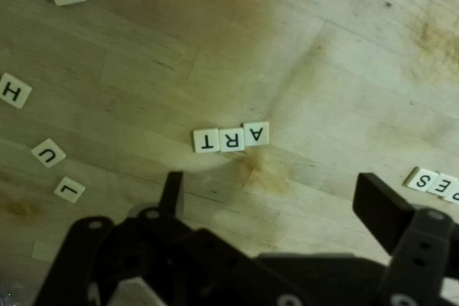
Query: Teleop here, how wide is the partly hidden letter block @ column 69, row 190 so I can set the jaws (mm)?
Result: 18 mm
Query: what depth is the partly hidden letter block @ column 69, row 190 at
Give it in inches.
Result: 10.1 in
